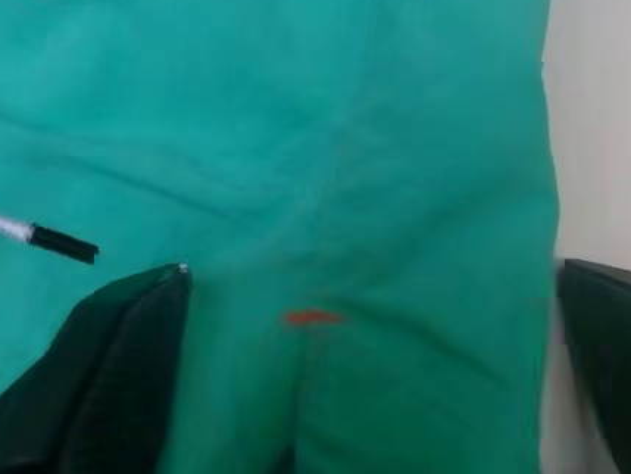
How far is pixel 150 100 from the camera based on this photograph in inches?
4.11

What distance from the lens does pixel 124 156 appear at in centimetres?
10.3

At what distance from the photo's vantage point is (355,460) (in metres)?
0.08

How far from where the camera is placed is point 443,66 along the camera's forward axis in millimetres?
93

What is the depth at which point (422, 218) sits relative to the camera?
8.9 cm

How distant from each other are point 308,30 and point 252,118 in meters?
0.02

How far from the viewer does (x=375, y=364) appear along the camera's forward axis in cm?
8.5

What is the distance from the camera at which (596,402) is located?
0.278ft

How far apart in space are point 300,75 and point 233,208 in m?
0.03

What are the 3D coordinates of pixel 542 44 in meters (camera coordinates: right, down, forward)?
(0.037, -0.032, 0.095)

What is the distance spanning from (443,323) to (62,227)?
0.07 m

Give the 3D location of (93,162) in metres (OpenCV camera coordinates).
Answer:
(-0.039, -0.013, 0.103)

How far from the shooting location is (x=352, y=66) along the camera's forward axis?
9.8 cm

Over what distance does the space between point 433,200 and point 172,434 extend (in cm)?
5.3

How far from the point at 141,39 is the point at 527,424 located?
9.1 cm

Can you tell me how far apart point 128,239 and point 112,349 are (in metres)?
0.03

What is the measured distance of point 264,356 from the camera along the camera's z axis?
0.296 ft

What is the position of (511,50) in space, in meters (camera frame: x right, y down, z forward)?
(0.032, -0.030, 0.093)
